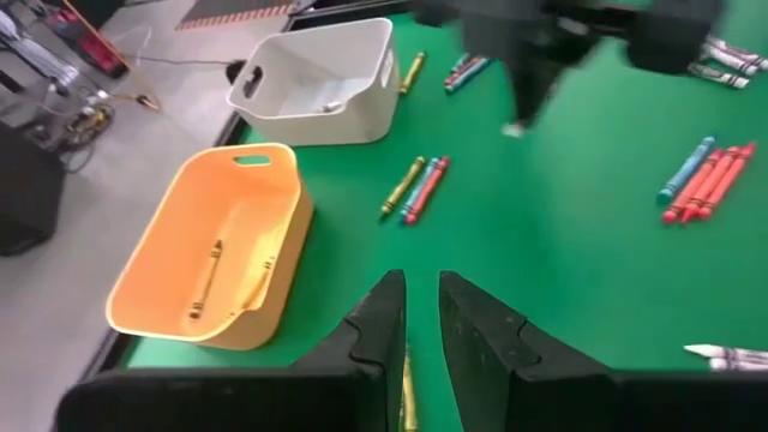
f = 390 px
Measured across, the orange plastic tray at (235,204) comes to 15.3 centimeters.
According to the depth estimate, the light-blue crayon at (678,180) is 33.5 centimeters from the camera.
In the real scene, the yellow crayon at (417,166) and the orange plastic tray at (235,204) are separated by 22.5 centimeters, point to point.
